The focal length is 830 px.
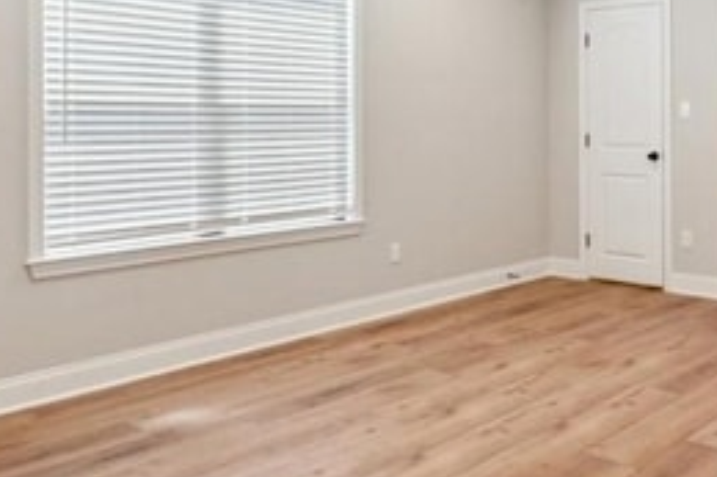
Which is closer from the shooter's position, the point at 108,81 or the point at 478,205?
the point at 108,81

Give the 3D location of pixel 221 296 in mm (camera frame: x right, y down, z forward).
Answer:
(-690, 278, 4525)

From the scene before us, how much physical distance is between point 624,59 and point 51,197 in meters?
4.14

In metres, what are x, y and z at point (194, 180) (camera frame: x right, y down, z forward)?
(-0.82, -0.31, 4.37)

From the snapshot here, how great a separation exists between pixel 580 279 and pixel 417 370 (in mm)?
2578

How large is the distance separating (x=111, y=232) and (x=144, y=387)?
2.39 feet

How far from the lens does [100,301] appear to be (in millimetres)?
4078

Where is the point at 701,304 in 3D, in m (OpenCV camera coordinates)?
(2.31, 0.44, 5.49)

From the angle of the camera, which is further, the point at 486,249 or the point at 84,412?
the point at 486,249

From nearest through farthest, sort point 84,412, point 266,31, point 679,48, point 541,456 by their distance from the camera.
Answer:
point 541,456 < point 84,412 < point 266,31 < point 679,48

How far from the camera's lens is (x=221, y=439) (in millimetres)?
3454

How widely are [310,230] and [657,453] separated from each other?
93.8 inches

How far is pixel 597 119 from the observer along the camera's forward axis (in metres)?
6.23

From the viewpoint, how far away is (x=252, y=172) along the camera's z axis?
4622 mm

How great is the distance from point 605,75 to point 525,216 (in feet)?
4.08

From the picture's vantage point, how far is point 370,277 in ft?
17.2

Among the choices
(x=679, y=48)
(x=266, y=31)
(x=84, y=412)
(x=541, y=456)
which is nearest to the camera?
(x=541, y=456)

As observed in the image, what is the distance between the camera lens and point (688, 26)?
5.63 meters

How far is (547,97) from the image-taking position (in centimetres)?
642

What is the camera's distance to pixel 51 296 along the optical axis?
3.92 m

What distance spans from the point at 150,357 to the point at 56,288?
596 mm

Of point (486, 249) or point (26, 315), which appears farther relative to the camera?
point (486, 249)

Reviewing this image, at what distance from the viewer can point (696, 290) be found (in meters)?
5.79
